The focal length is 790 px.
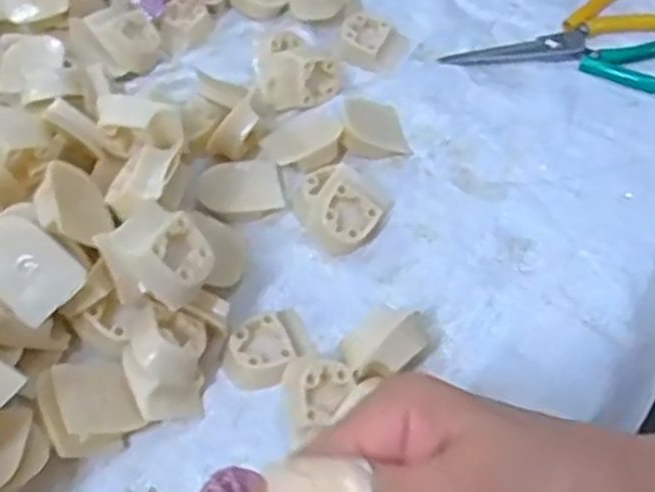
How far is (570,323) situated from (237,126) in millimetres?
214

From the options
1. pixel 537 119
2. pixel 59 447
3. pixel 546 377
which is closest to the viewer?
pixel 59 447

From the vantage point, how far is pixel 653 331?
41.4cm

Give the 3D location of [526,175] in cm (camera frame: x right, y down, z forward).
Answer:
(11.8, -4.2, 47.4)

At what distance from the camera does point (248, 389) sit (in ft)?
1.303

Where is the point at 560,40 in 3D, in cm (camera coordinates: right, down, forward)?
(15.4, -13.6, 53.0)

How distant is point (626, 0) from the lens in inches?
21.78

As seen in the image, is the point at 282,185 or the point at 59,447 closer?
the point at 59,447

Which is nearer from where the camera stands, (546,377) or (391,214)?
(546,377)

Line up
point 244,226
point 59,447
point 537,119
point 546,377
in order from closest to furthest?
point 59,447, point 546,377, point 244,226, point 537,119

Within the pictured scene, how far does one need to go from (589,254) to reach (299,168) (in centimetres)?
17.0

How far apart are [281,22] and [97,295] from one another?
0.248 metres

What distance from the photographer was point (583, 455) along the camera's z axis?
0.218 metres

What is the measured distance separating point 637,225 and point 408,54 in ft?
0.596

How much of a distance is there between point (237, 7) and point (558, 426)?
0.394m

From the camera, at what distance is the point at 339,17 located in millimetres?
536

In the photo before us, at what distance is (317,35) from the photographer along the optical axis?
0.529 meters

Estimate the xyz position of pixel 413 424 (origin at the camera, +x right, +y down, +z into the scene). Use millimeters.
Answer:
(25, 51, 226)

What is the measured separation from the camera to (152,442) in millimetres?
383

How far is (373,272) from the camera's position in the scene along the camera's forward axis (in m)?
0.438

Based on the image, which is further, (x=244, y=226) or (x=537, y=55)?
(x=537, y=55)

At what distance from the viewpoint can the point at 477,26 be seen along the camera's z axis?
1.786 feet

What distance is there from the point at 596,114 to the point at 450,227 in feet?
0.416
